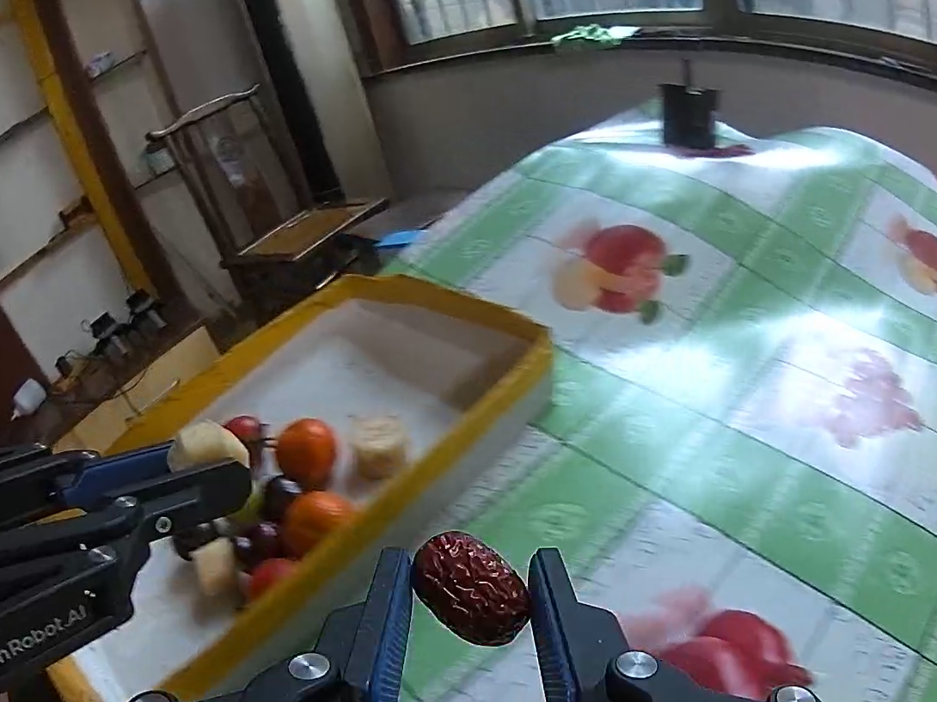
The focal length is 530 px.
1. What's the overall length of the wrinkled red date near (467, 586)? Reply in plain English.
1.2in end to end.
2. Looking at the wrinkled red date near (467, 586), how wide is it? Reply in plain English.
Roughly 0.8in.
